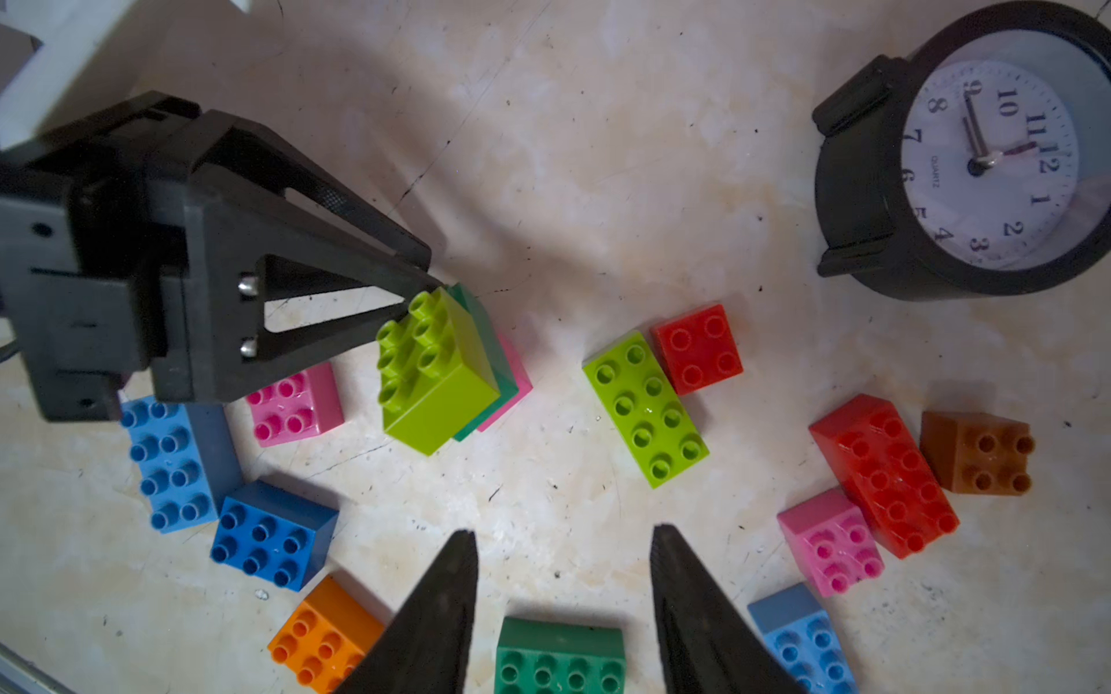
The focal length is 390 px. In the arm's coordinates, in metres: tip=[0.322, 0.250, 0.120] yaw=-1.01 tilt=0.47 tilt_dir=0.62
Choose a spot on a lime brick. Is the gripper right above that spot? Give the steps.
Lime brick: pixel (626, 377)
Spot straight below the gripper: (566, 447)
Offset right in the image: about 0.028 m
Offset up in the image: about 0.035 m
Image right, in the arm's axes = (cos(yaw), sin(yaw)) = (cos(-1.01), sin(-1.01)) = (0.532, -0.847)
Image up, in the arm's axes = (-sin(yaw), cos(yaw)) = (0.847, 0.532)
Move = offset right * image right + offset up * image up = 0.028 * (0.532, -0.847) + 0.035 * (0.847, 0.532) = (0.045, -0.005) m
New position = tip + move = (0.322, 0.250) + (0.045, -0.005) = (0.367, 0.245) m
Distance to move = sqrt(0.045^2 + (-0.005)^2) = 0.045 m
Lined up (within 0.02 m)? 0.045 >= 0.02, so no
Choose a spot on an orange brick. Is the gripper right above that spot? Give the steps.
Orange brick: pixel (326, 639)
Spot straight below the gripper: (566, 447)
Offset right in the image: about -0.117 m
Offset up in the image: about -0.086 m
Image right, in the arm's axes = (cos(yaw), sin(yaw)) = (cos(-1.01), sin(-1.01)) = (0.532, -0.847)
Image up, in the arm's axes = (-sin(yaw), cos(yaw)) = (0.847, 0.532)
Move = offset right * image right + offset up * image up = -0.117 * (0.532, -0.847) + (-0.086) * (0.847, 0.532) = (-0.135, 0.053) m
New position = tip + move = (0.322, 0.250) + (-0.135, 0.053) = (0.187, 0.303) m
Distance to move = sqrt((-0.135)^2 + 0.053^2) = 0.145 m
Lined up (within 0.02 m)? 0.145 >= 0.02, so no
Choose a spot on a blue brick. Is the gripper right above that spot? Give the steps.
Blue brick: pixel (183, 451)
Spot straight below the gripper: (566, 447)
Offset right in the image: about -0.188 m
Offset up in the image: about -0.001 m
Image right, in the arm's axes = (cos(yaw), sin(yaw)) = (cos(-1.01), sin(-1.01)) = (0.532, -0.847)
Image up, in the arm's axes = (-sin(yaw), cos(yaw)) = (0.847, 0.532)
Move = offset right * image right + offset up * image up = -0.188 * (0.532, -0.847) + (-0.001) * (0.847, 0.532) = (-0.101, 0.159) m
New position = tip + move = (0.322, 0.250) + (-0.101, 0.159) = (0.221, 0.409) m
Distance to move = sqrt((-0.101)^2 + 0.159^2) = 0.188 m
Lined up (within 0.02 m)? 0.188 >= 0.02, so no
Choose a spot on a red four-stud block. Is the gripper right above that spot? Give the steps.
Red four-stud block: pixel (696, 343)
Spot straight below the gripper: (566, 447)
Offset right in the image: about 0.060 m
Offset up in the image: about 0.051 m
Image right, in the arm's axes = (cos(yaw), sin(yaw)) = (cos(-1.01), sin(-1.01)) = (0.532, -0.847)
Image up, in the arm's axes = (-sin(yaw), cos(yaw)) = (0.847, 0.532)
Move = offset right * image right + offset up * image up = 0.060 * (0.532, -0.847) + 0.051 * (0.847, 0.532) = (0.075, -0.024) m
New position = tip + move = (0.322, 0.250) + (0.075, -0.024) = (0.397, 0.226) m
Distance to move = sqrt(0.075^2 + (-0.024)^2) = 0.079 m
Lined up (within 0.02 m)? 0.079 >= 0.02, so no
